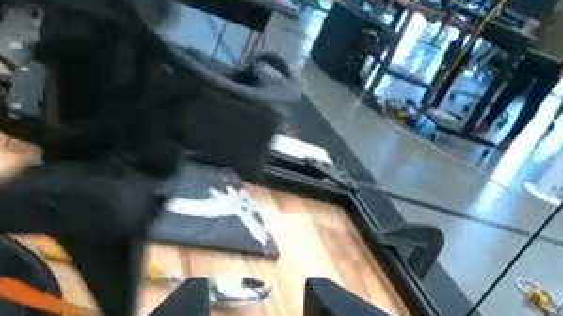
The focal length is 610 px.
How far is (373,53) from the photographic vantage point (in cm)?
511.0

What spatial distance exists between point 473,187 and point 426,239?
3796 millimetres

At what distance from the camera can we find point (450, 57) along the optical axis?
4.892 metres

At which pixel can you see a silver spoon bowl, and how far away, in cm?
[240,290], 52.8 cm

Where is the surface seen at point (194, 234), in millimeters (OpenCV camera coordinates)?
(-85, 75, 587)

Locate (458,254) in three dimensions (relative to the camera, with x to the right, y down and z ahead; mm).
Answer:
(889, 500, 3196)

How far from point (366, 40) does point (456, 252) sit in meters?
2.381

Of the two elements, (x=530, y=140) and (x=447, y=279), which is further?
(x=530, y=140)

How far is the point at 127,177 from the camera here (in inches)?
10.06

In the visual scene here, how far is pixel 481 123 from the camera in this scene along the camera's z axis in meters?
5.076

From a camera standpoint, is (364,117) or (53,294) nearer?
(53,294)

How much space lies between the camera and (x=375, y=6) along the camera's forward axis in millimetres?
5150

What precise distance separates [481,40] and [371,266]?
14.577 ft

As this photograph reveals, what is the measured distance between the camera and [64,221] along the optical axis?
0.683 ft

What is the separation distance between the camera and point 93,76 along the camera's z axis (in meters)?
0.251

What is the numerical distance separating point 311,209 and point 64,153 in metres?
0.532

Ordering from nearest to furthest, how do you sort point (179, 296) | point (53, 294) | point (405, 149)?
1. point (179, 296)
2. point (53, 294)
3. point (405, 149)

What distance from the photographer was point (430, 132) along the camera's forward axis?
4.984m
